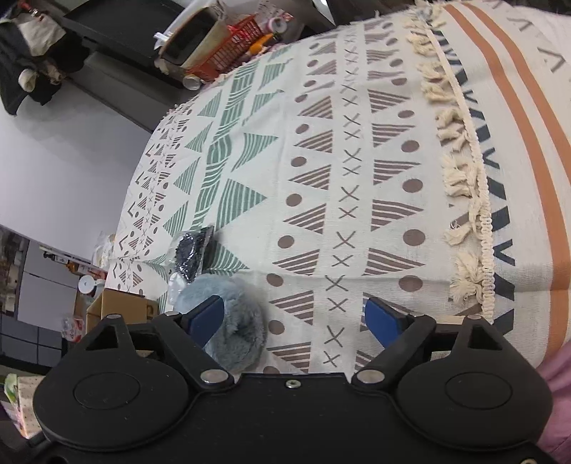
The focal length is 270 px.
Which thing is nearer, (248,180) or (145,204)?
(248,180)

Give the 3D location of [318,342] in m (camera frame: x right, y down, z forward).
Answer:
(0.021, 0.091, 0.213)

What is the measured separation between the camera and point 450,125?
0.20 meters

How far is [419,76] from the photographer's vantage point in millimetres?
234

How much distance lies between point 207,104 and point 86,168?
4.012 feet

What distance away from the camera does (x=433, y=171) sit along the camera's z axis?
0.663ft

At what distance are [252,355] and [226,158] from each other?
279mm

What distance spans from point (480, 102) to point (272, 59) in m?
0.36

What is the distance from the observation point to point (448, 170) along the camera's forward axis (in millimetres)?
192

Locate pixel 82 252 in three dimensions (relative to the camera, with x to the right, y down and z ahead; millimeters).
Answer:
(-1186, 100, 1149)

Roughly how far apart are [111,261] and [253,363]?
1.723 feet

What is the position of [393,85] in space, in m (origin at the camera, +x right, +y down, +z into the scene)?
(0.111, -0.167, 0.248)

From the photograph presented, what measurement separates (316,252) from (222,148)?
0.832 ft

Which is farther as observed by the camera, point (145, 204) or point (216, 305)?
point (145, 204)

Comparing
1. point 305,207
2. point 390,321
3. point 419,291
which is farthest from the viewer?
point 305,207

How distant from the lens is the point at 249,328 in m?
0.23

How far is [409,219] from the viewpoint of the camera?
201mm

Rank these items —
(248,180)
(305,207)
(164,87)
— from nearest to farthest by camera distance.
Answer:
(305,207)
(248,180)
(164,87)

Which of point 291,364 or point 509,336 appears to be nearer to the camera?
point 509,336

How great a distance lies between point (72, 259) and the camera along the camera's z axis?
1.27 meters

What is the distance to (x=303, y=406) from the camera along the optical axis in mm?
48

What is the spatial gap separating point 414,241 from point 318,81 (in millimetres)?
251

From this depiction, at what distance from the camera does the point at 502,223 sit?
15.1 centimetres
